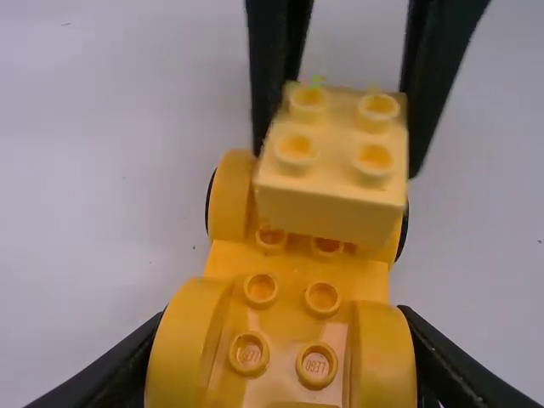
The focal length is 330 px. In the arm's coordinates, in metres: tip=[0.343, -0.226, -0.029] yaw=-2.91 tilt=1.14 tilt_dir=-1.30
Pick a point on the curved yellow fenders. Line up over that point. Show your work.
Curved yellow fenders: at (227, 200)
Where the gripper would land: (280, 327)
Error right in the image ≈ -0.014 m
Error up in the image ≈ 0.029 m
Image right, in the arm's axes = (cos(yaw), sin(yaw)) = (cos(-2.91), sin(-2.91)) = (-0.973, -0.230)
Image up, in the arm's axes = (-sin(yaw), cos(yaw)) = (0.230, -0.973)
Move = error right × image right + error up × image up = -0.014 × (-0.973, -0.230) + 0.029 × (0.230, -0.973) = (0.020, -0.025) m
Target = tip + move = (0.343, -0.226) + (0.020, -0.025) = (0.363, -0.251) m
Length of the move = √(0.020² + (-0.025)²) = 0.032 m
Lined up already (within 0.02 m)? 0.032 ≥ 0.02, so no
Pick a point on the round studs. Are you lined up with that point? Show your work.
Round studs: at (270, 236)
Where the gripper would land: (280, 327)
Error right in the image ≈ -0.001 m
Error up in the image ≈ 0.021 m
Image right, in the arm's axes = (cos(yaw), sin(yaw)) = (cos(-2.91), sin(-2.91)) = (-0.973, -0.230)
Image up, in the arm's axes = (-sin(yaw), cos(yaw)) = (0.230, -0.973)
Move = error right × image right + error up × image up = -0.001 × (-0.973, -0.230) + 0.021 × (0.230, -0.973) = (0.006, -0.020) m
Target = tip + move = (0.343, -0.226) + (0.006, -0.020) = (0.349, -0.246) m
Length of the move = √(0.006² + (-0.020)²) = 0.021 m
Lined up (within 0.02 m)? 0.021 ≥ 0.02, so no
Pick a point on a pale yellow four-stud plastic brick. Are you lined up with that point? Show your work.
Pale yellow four-stud plastic brick: at (331, 200)
Where the gripper would land: (280, 327)
Error right in the image ≈ 0.015 m
Error up in the image ≈ 0.014 m
Image right, in the arm's axes = (cos(yaw), sin(yaw)) = (cos(-2.91), sin(-2.91)) = (-0.973, -0.230)
Image up, in the arm's axes = (-sin(yaw), cos(yaw)) = (0.230, -0.973)
Move = error right × image right + error up × image up = 0.015 × (-0.973, -0.230) + 0.014 × (0.230, -0.973) = (-0.011, -0.017) m
Target = tip + move = (0.343, -0.226) + (-0.011, -0.017) = (0.332, -0.243) m
Length of the move = √((-0.011)² + (-0.017)²) = 0.02025 m
Lined up (within 0.02 m)? 0.02025 ≥ 0.02, so no
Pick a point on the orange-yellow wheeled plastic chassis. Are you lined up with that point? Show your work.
Orange-yellow wheeled plastic chassis: at (293, 268)
Where the gripper would land: (280, 327)
Error right in the image ≈ 0.005 m
Error up in the image ≈ 0.012 m
Image right, in the arm's axes = (cos(yaw), sin(yaw)) = (cos(-2.91), sin(-2.91)) = (-0.973, -0.230)
Image up, in the arm's axes = (-sin(yaw), cos(yaw)) = (0.230, -0.973)
Move = error right × image right + error up × image up = 0.005 × (-0.973, -0.230) + 0.012 × (0.230, -0.973) = (-0.002, -0.013) m
Target = tip + move = (0.343, -0.226) + (-0.002, -0.013) = (0.341, -0.239) m
Length of the move = √((-0.002)² + (-0.013)²) = 0.013 m
Lined up (within 0.02 m)? 0.013 < 0.02, so yes
